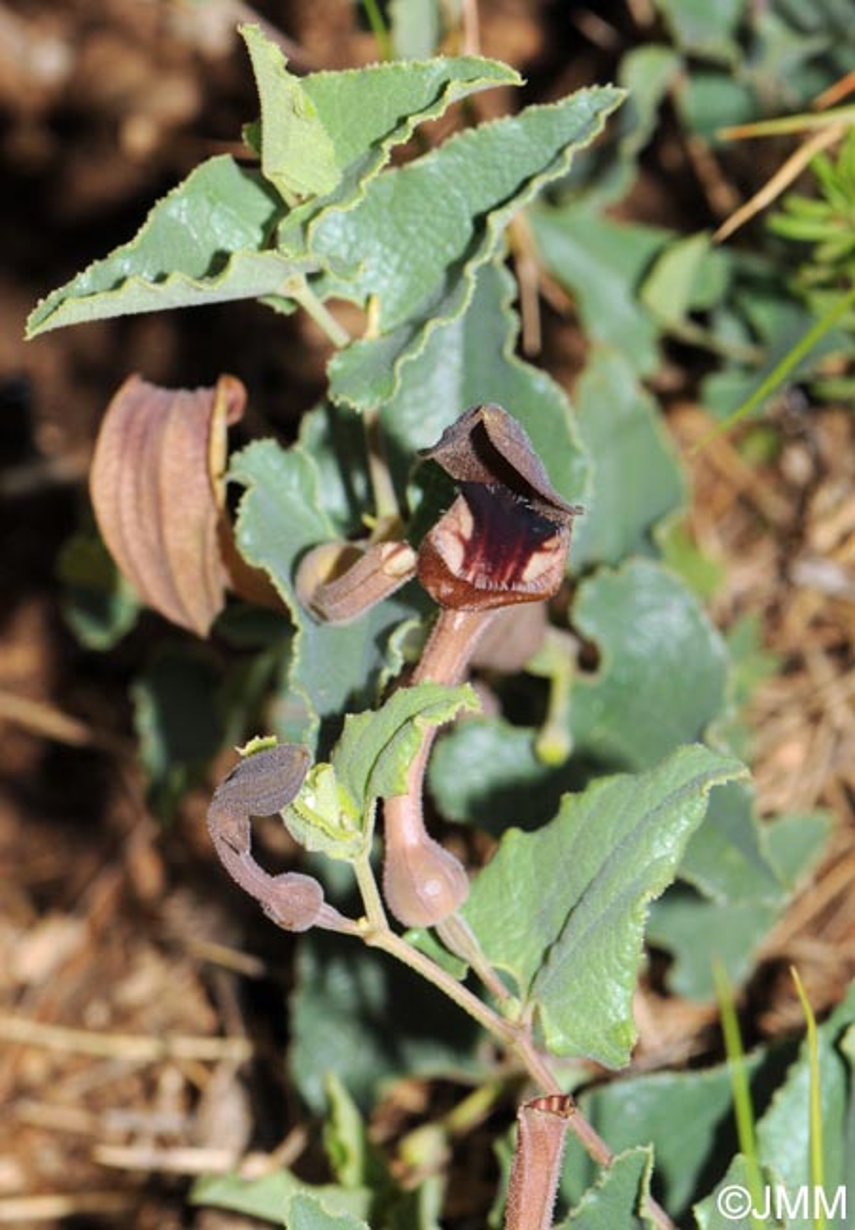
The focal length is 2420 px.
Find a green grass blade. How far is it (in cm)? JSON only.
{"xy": [814, 1100], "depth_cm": 19.7}
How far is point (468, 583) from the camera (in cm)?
18.6
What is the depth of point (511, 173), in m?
0.21
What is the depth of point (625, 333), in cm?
29.2
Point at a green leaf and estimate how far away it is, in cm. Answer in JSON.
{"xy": [441, 233], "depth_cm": 21.2}
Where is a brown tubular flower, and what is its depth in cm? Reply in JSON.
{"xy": [468, 595], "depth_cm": 18.7}
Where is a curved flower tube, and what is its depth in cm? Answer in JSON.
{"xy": [235, 837], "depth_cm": 17.7}
